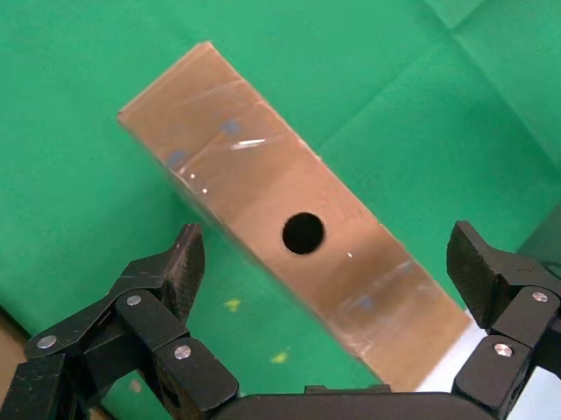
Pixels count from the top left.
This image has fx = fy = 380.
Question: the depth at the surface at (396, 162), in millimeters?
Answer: Roughly 436 millimeters.

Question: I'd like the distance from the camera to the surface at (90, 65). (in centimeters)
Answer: 34.6 centimeters from the camera.

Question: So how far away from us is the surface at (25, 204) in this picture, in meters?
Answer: I'd say 0.331 meters.

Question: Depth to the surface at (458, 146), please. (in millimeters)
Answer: Its depth is about 458 millimeters.

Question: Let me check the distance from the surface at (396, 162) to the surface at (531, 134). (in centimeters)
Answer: roughly 21.5 centimeters

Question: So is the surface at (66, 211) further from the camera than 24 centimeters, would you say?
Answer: yep

